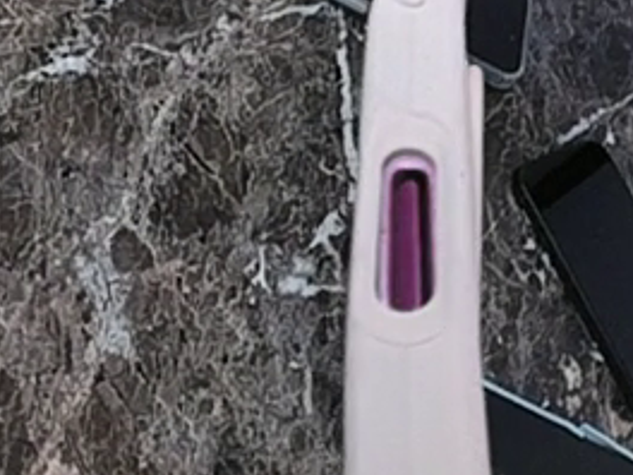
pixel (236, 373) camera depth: 29.5 cm
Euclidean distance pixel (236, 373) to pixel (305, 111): 11.9 cm
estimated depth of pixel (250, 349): 30.1 cm
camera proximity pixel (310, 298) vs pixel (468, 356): pixel (468, 356)
